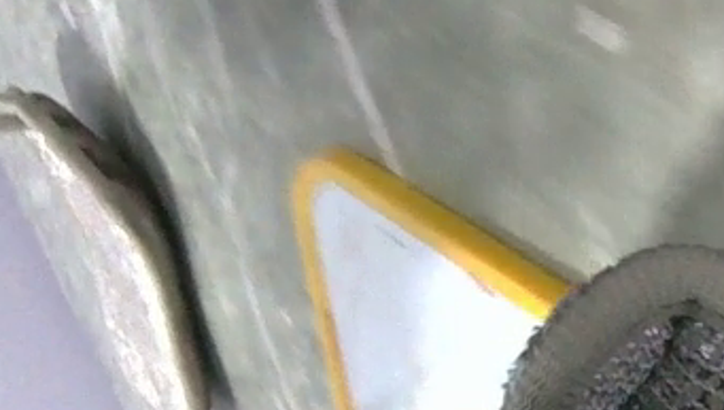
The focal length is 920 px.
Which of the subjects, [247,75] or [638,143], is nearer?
[638,143]

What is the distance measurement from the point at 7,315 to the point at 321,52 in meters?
0.517

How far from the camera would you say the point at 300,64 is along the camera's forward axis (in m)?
0.200

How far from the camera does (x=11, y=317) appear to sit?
0.651 meters

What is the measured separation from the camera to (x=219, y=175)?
0.903ft

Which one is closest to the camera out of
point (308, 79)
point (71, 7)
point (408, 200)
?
point (408, 200)

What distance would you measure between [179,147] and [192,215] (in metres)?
0.026

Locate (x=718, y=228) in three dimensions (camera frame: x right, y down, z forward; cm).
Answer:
(4.4, 0.2, 11.0)

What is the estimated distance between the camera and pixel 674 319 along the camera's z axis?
0.334 ft

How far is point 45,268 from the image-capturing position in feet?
2.173

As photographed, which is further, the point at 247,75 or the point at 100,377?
the point at 100,377

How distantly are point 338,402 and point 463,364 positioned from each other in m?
0.079

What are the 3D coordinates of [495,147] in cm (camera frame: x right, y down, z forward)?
(2.1, -0.9, 14.8)

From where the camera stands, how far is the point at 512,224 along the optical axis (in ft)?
0.498

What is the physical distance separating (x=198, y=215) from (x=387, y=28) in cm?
15.7

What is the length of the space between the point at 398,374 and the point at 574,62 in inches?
4.23

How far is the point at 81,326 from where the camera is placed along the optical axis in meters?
0.662

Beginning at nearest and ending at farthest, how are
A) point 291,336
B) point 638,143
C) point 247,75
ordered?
point 638,143, point 247,75, point 291,336

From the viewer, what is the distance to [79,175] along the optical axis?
1.074 feet

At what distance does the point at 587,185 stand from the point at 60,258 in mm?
516

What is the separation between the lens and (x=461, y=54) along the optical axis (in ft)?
0.482

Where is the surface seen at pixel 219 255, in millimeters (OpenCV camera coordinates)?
(-42, 17, 309)
